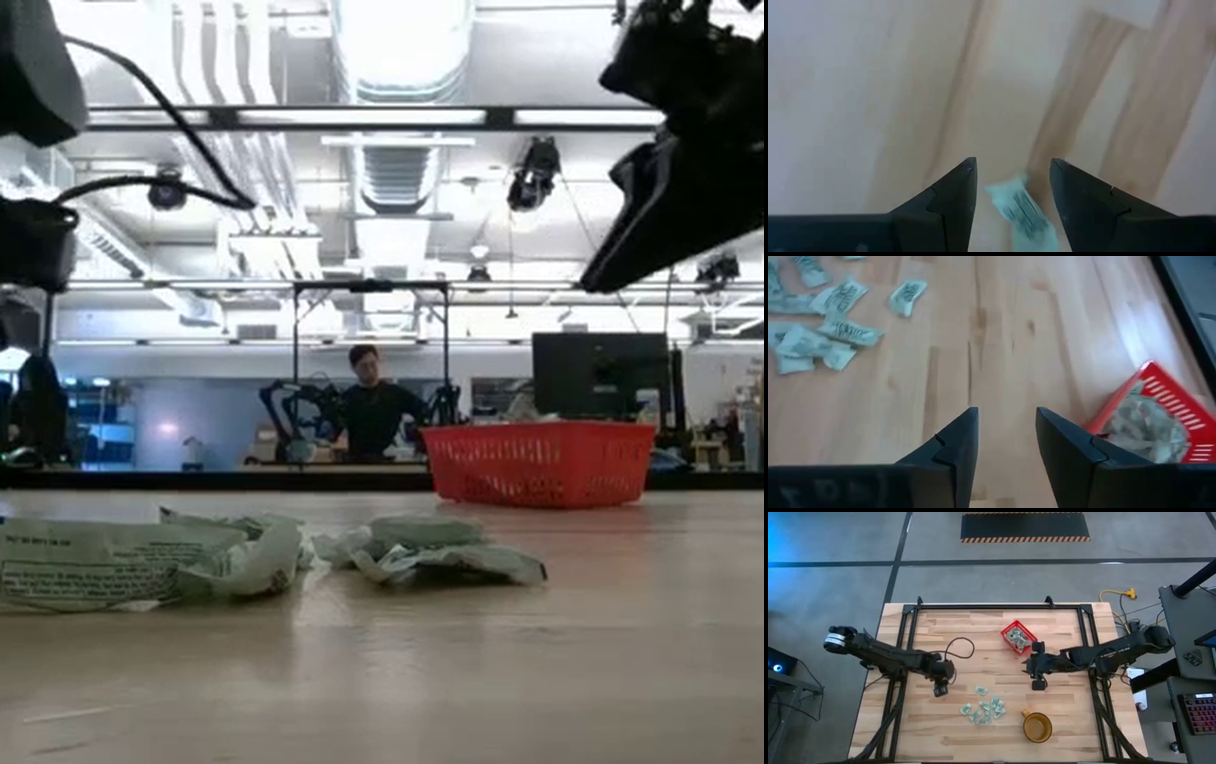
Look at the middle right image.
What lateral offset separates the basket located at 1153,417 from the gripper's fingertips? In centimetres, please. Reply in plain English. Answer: About 16.0cm right.
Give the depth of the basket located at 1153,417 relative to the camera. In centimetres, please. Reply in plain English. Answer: Depth: 23.7cm.
